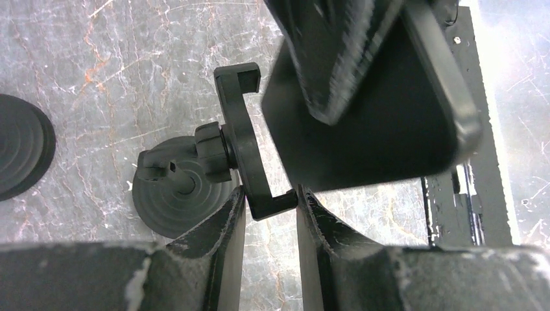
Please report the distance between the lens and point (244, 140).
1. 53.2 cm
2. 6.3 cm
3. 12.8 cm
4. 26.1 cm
3. 12.8 cm
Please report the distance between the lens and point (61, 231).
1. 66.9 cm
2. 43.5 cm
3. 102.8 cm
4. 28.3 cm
4. 28.3 cm
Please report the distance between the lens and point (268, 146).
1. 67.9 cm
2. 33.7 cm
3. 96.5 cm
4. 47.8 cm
2. 33.7 cm
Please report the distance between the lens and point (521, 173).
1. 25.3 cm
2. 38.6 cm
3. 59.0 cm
2. 38.6 cm
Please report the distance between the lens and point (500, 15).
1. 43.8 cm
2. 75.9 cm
1. 43.8 cm
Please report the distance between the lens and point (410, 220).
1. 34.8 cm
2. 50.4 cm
1. 34.8 cm
